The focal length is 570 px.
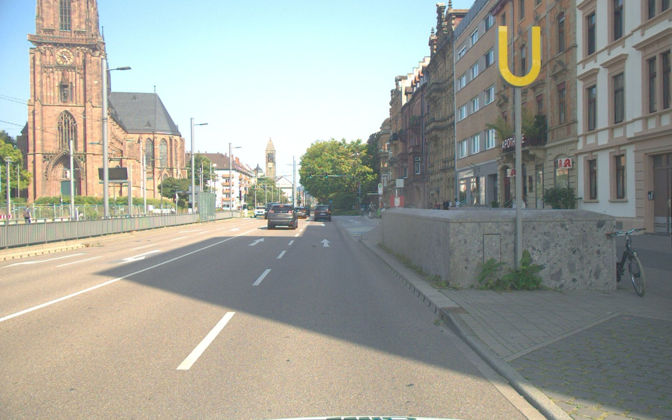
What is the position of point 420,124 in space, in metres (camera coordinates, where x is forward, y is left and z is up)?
(73.09, -10.27, 10.15)

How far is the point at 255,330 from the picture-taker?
7.14 metres

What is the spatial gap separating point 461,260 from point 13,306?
7362 millimetres

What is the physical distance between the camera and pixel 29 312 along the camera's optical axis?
8.19 meters

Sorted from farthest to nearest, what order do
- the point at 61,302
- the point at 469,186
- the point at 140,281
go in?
the point at 469,186 → the point at 140,281 → the point at 61,302

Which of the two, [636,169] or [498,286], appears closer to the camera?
[498,286]

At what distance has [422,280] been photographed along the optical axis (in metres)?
11.0

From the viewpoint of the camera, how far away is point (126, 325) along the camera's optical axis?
7.27 metres

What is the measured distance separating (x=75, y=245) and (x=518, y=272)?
20638 millimetres

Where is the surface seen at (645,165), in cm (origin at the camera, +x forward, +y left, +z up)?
(2330, -1254, 164)

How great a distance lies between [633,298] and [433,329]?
426 cm

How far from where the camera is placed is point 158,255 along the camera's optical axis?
1834cm

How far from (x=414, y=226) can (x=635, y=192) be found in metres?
14.8

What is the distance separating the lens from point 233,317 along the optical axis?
25.8 ft

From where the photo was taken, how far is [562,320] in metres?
7.45

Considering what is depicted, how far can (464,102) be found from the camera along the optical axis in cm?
5203

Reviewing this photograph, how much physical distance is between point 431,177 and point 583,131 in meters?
39.1

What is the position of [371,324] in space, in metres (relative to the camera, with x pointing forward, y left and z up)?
(7.49, -0.39, -1.49)

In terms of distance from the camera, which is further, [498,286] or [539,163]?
[539,163]

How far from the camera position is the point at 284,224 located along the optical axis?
1440 inches

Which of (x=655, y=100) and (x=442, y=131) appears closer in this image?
(x=655, y=100)

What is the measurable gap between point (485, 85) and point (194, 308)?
41.0m

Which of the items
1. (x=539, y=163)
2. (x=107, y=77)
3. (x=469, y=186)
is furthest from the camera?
(x=469, y=186)
